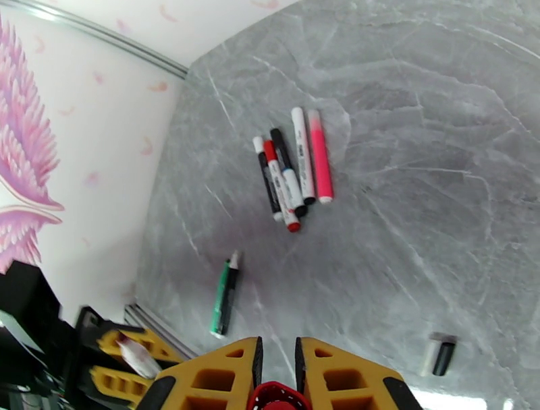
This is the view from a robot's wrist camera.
[request] What distance is the green pen near <223, 295> from the camera at?
Options: 40 cm | 74 cm
[reply] 40 cm
[request] Give me the range from the camera to the spot at <447, 85>.
Options: 15 cm | 26 cm | 43 cm
[reply] 26 cm
[request] Does the black cap near <443, 358> lie farther from the camera than the spot at <356, 366>?
Options: Yes | No
[reply] Yes
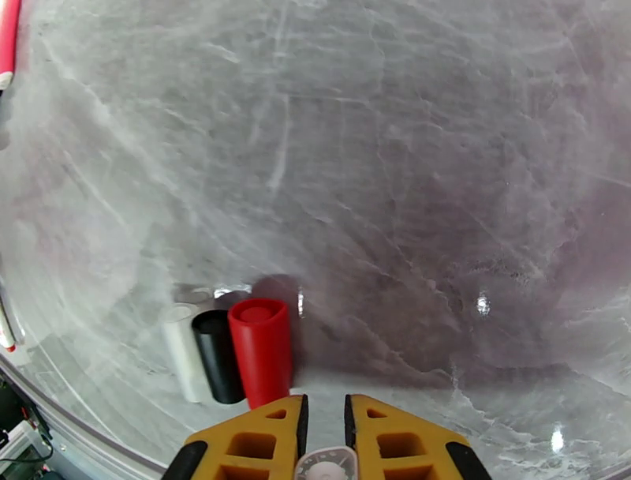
[request] What distance is the spot at <518, 399> from the camera at?
Options: 44 cm | 9 cm | 20 cm
[reply] 9 cm
[request] Give me the range from the camera to the spot at <324, 335>.
Options: 10 cm | 4 cm | 6 cm
[reply] 10 cm
[request] Does the spot at <127, 372> lie farther from the camera than the spot at <576, 308>?
Options: No | Yes
[reply] Yes
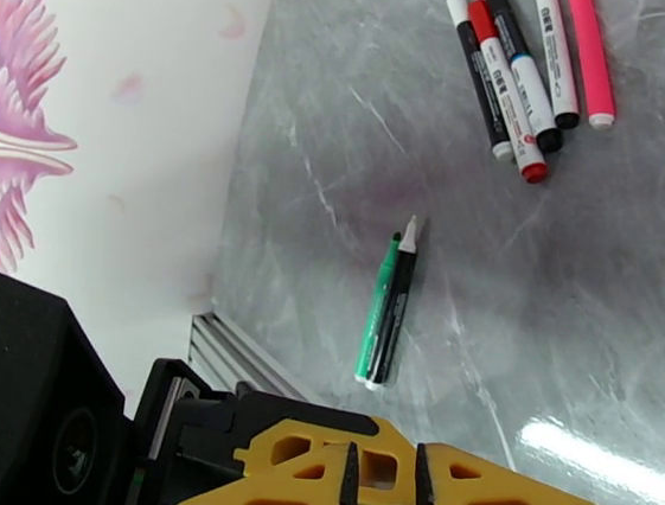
[request] What distance is the black pen near <396, 311> from the camera at?
Options: 57 cm | 24 cm | 37 cm
[reply] 37 cm
[request] Give me the range from the camera to the spot at <360, 45>.
Options: 97 cm | 46 cm
[reply] 46 cm
[request] Does the spot at <190, 334> lie farther from the camera than the spot at <377, 369>?
Options: No | Yes
[reply] Yes
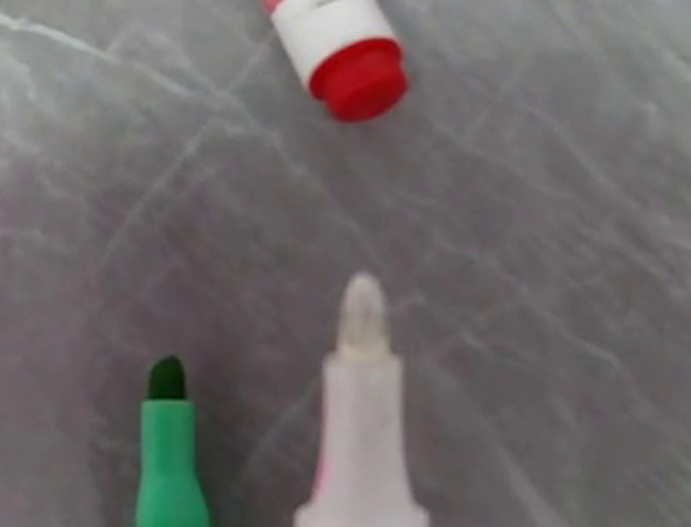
[request] What distance is the spot at <77, 302> from the camera at?
Options: 5 cm | 12 cm | 8 cm
[reply] 12 cm
[request] Give me the range from the camera to the spot at <146, 445>.
Options: 10 cm | 4 cm | 3 cm | 7 cm
[reply] 10 cm
